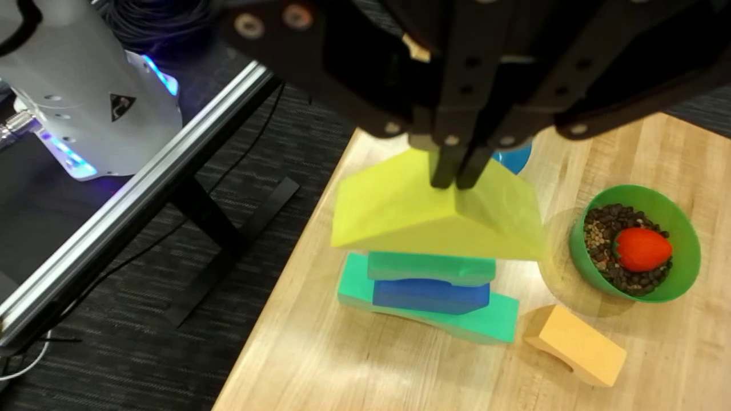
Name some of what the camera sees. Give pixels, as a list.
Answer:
- red strawberry [643, 250]

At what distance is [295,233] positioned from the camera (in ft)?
4.441
